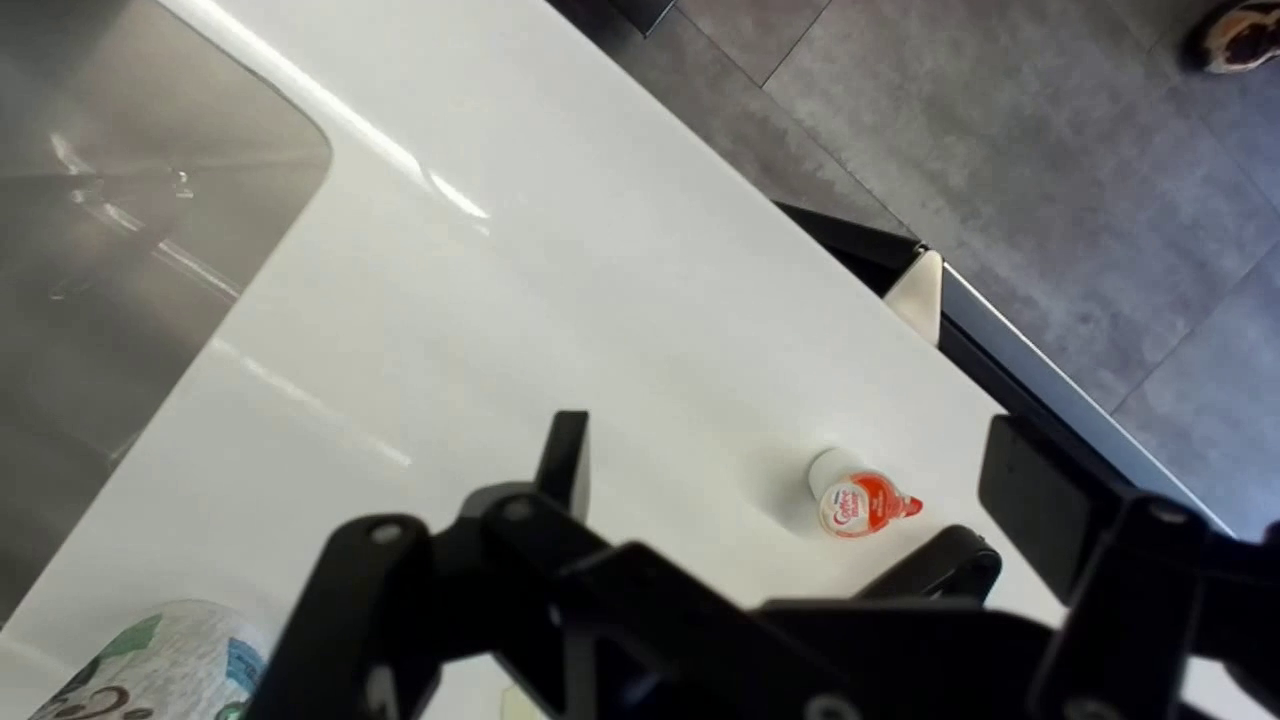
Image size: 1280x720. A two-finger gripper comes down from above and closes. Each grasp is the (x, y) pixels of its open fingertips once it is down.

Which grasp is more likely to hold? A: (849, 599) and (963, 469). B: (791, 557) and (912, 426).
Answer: B

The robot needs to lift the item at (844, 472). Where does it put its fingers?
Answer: [[811, 532], [876, 437]]

